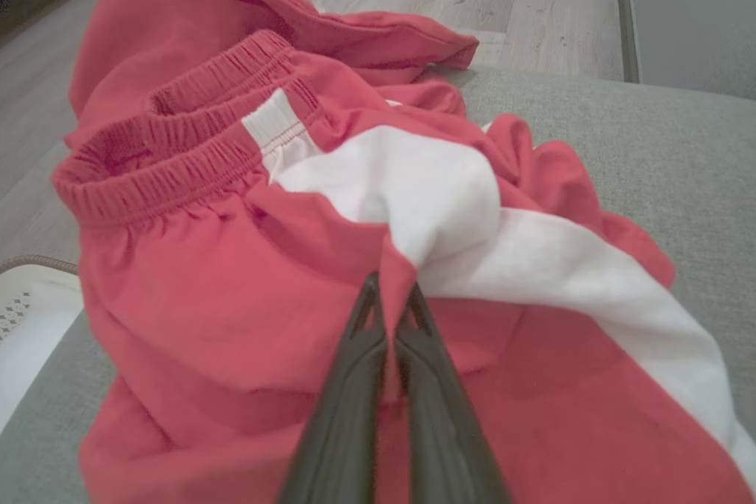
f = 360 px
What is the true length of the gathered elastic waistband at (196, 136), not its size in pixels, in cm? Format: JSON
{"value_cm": 11.5}
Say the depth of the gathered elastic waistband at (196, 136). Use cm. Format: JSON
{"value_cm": 17.2}
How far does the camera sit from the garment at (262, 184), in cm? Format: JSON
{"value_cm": 15.7}
